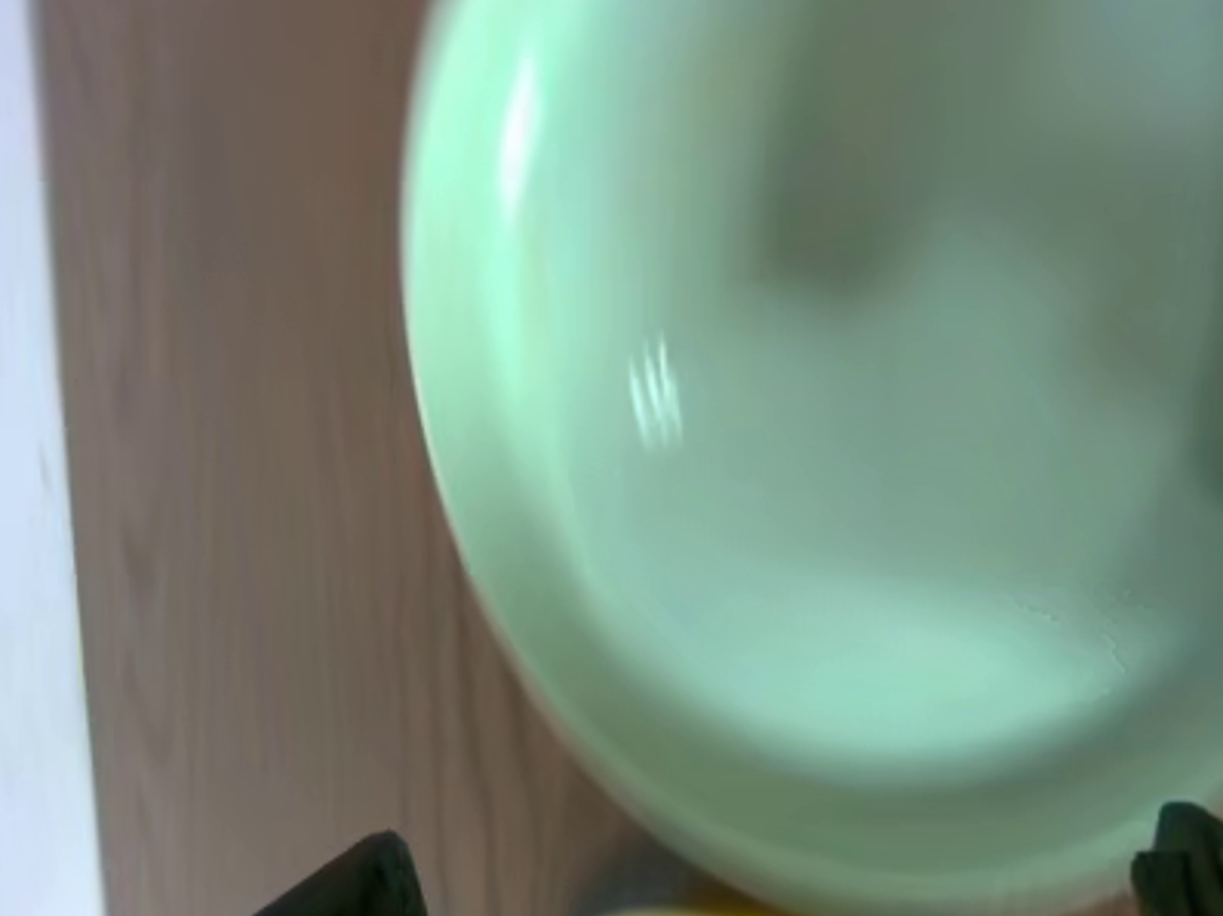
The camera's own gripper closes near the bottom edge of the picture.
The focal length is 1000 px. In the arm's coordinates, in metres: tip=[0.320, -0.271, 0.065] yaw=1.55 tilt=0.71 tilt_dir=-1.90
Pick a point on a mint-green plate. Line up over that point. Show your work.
Mint-green plate: pixel (932, 287)
Going straight down, the gripper lands at: (1062, 687)
Offset right in the image ≈ -0.024 m
Offset up in the image ≈ 0.058 m
Image right, in the arm's axes = (cos(yaw), sin(yaw)) = (cos(1.55), sin(1.55)) = (0.021, 1.000)
Image up, in the arm's axes = (-sin(yaw), cos(yaw)) = (-1.000, 0.021)
Move = offset right * image right + offset up * image up = -0.024 * (0.021, 1.000) + 0.058 * (-1.000, 0.021) = (-0.059, -0.023) m
New position = tip + move = (0.320, -0.271) + (-0.059, -0.023) = (0.261, -0.294) m
Length of the move = sqrt((-0.059)^2 + (-0.023)^2) = 0.063 m
Lined up already (within 0.02 m)? 0.063 >= 0.02, so no
